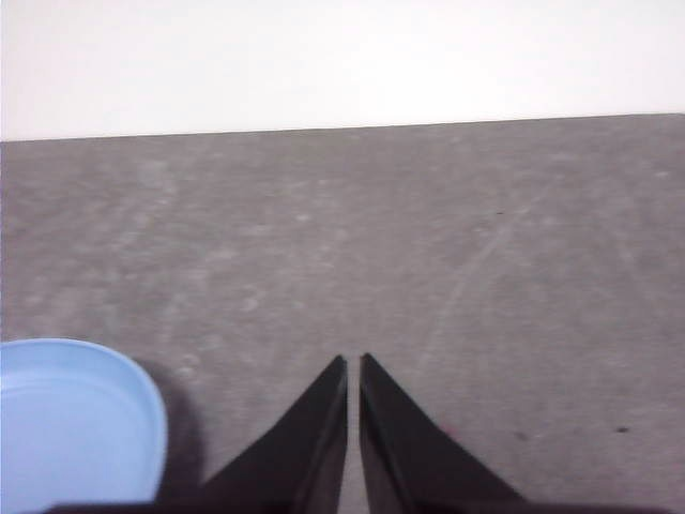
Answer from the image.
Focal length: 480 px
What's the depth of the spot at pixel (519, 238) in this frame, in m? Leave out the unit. 0.420
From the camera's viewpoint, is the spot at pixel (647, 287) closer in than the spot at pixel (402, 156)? yes
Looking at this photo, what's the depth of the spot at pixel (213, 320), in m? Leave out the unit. 0.340
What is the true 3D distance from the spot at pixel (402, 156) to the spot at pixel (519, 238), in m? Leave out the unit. 0.225
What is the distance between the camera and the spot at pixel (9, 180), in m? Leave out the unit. 0.573
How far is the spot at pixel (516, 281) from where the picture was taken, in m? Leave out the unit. 0.367
